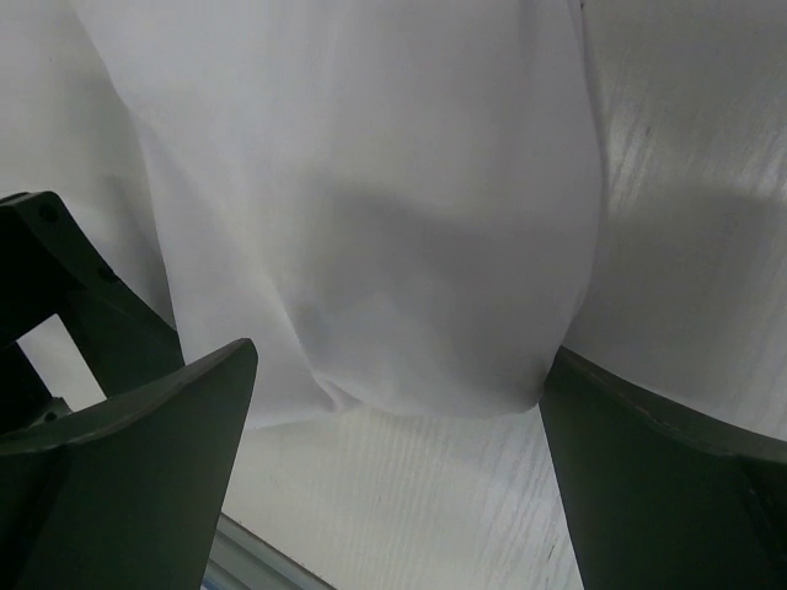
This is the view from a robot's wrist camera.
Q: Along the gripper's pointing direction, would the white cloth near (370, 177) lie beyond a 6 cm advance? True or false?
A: false
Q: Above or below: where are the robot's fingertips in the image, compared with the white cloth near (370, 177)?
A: below
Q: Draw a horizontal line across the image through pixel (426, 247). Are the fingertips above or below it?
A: below
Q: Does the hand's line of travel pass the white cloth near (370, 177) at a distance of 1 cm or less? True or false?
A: false
